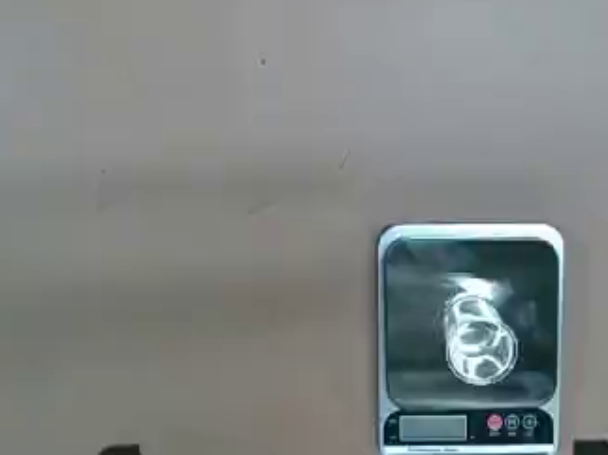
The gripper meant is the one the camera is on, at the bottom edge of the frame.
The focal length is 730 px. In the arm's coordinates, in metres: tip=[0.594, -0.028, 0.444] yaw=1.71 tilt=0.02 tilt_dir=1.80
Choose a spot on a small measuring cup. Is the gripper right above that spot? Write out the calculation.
Small measuring cup: pixel (475, 333)
Spot straight below the gripper: (383, 198)
Gap right in the picture ≈ 0.070 m
Gap up in the picture ≈ -0.104 m
Picture right, in the arm's axes = (cos(yaw), sin(yaw)) = (cos(1.71), sin(1.71)) = (-0.139, 0.990)
Picture up, in the arm's axes = (-sin(yaw), cos(yaw)) = (-0.990, -0.139)
Move = gap right · picture right + gap up · picture up = 0.070 · (-0.139, 0.990) + (-0.104) · (-0.990, -0.139) = (0.093, 0.084) m
Target = tip + move = (0.594, -0.028) + (0.093, 0.084) = (0.687, 0.056) m
Length of the move = √(0.093² + 0.084²) = 0.125 m
Lined up (within 0.02 m)? 0.125 ≥ 0.02, so no
